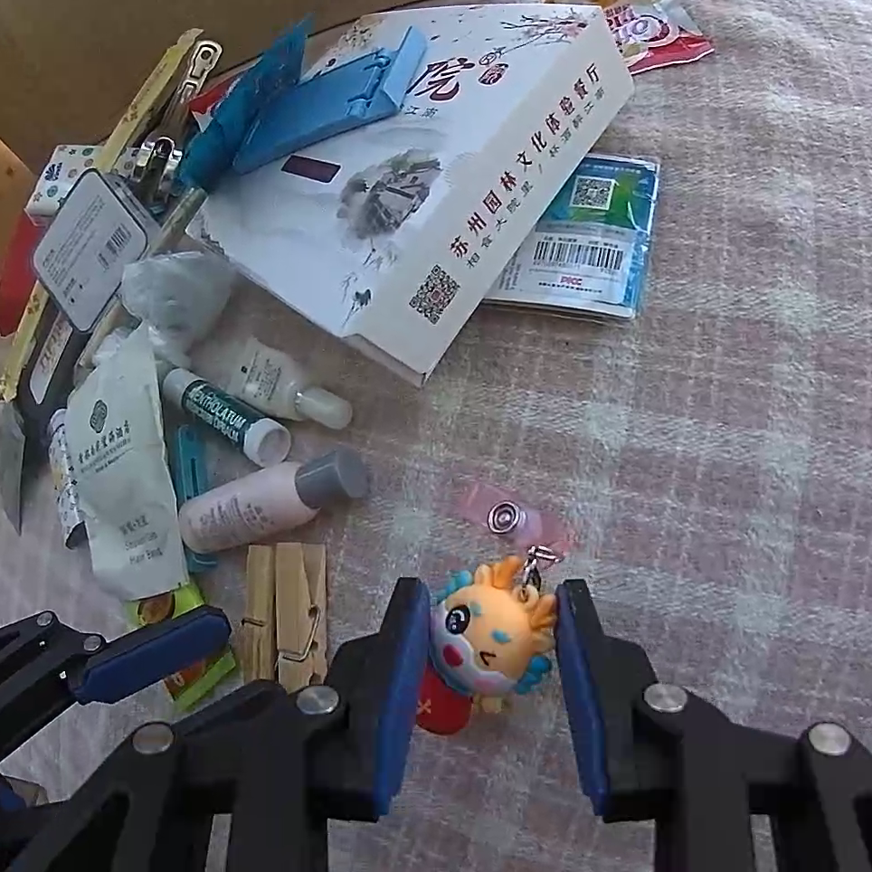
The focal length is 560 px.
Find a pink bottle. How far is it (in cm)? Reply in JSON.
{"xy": [270, 501], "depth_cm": 15.7}
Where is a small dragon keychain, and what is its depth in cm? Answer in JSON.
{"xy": [490, 628], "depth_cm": 11.8}
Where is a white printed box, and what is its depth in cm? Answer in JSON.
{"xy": [385, 228], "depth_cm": 12.5}
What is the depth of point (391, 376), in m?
0.17
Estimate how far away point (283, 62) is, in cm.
14.4
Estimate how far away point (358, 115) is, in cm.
13.8
